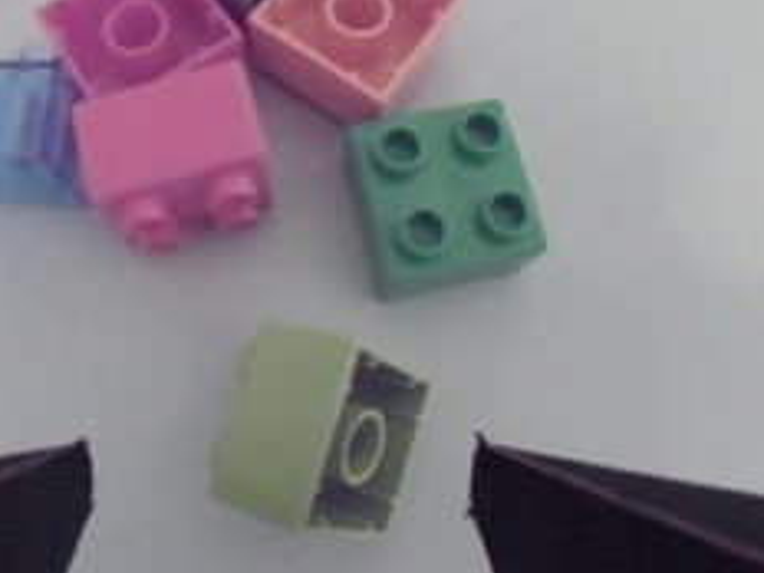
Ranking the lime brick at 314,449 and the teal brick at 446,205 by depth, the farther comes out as the teal brick.
